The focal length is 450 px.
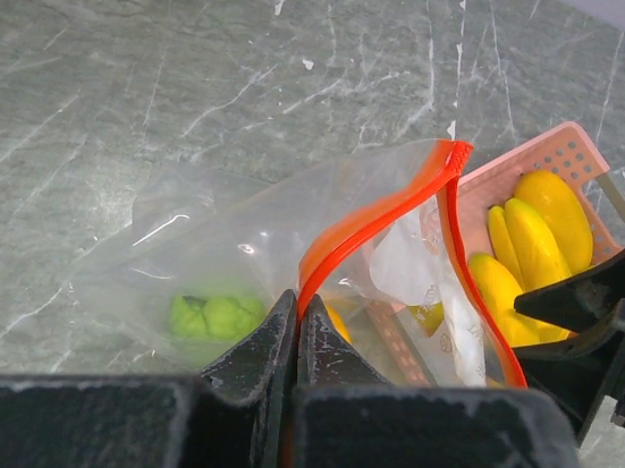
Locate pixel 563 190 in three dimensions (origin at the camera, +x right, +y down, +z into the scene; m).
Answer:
(0.259, -0.044, 0.451)

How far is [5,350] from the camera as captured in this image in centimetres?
32.1

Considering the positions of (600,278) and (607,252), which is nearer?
(600,278)

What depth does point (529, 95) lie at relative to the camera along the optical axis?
22.14 inches

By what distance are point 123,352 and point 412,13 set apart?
1.618 feet

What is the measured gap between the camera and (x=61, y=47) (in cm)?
40.3

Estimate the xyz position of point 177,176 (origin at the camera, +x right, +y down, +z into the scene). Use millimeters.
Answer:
(-119, -51, 398)

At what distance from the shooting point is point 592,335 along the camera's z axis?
0.760 ft

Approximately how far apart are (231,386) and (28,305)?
12.84 inches

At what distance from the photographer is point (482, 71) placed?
55.0 cm

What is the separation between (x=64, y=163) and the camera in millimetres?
373

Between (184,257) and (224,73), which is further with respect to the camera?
(224,73)

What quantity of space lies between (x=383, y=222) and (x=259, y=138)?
0.33 m

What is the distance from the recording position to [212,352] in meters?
0.34

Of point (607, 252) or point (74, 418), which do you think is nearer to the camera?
point (74, 418)

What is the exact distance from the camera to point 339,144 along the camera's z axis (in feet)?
1.50

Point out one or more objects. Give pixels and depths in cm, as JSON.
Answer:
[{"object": "bag", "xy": [187, 230], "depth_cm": 38.4}]

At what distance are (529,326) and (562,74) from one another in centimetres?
39.7
